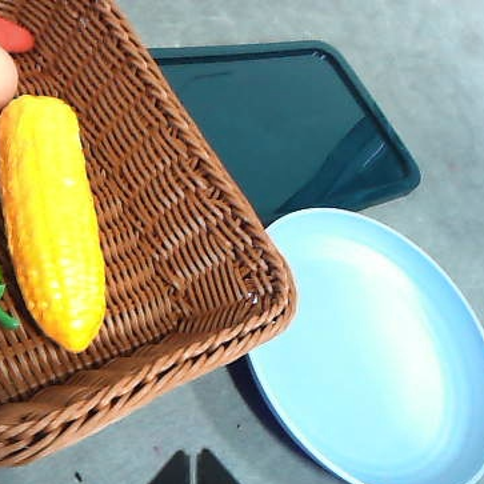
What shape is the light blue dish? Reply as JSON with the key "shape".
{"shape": "oval"}
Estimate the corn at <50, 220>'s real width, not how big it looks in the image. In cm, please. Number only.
4.3
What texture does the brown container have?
It has a woven, wicker-like texture.
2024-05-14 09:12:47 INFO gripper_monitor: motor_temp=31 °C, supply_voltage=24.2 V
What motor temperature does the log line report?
The log line reports a motor temperature of 31 °C.
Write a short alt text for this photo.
A yellow ear of corn in a brown basket, beside a dark green tray and a pale blue dish on a grey surface.
